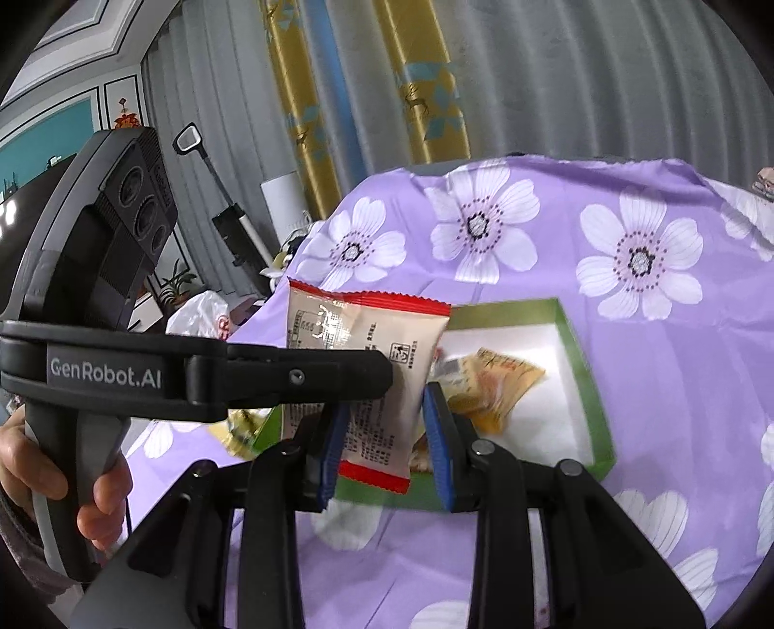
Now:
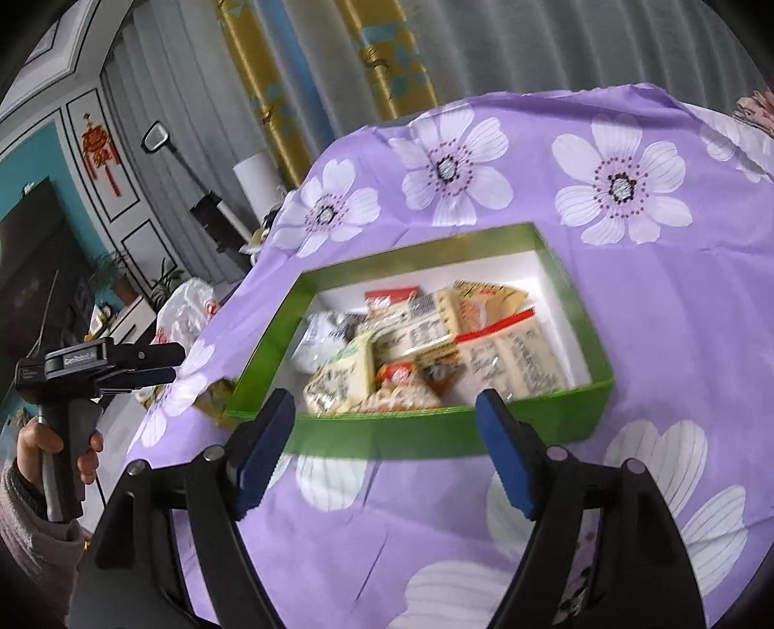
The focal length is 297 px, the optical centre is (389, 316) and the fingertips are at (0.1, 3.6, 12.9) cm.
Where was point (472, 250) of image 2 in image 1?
[497, 318]
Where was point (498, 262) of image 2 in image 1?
[520, 332]
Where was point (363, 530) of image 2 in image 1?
[375, 569]
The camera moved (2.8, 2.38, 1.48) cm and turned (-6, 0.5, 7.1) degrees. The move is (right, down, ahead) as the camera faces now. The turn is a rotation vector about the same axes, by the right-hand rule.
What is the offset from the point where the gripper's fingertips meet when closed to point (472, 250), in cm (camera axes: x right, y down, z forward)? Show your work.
Same point in image 1: (497, 318)
Lens distortion: too large to triangulate
Depth ≈ 29.2 cm
Right of the camera ≈ 8.6 cm
Down from the camera ≈ -6.8 cm
From the fingertips = (right, down, depth) − fingertips = (8.6, -6.8, 29.2) − (0.1, 3.6, 12.9) = (8.5, -10.4, 16.3) cm
Between the fingers? no
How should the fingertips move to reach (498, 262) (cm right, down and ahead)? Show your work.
Same point in image 1: (520, 332)
Lens distortion: too large to triangulate
Depth ≈ 29.5 cm
Right of the camera ≈ 11.5 cm
Down from the camera ≈ -5.7 cm
From the fingertips = (right, down, depth) − fingertips = (11.5, -5.7, 29.5) − (0.1, 3.6, 12.9) = (11.4, -9.3, 16.6) cm
Between the fingers? no
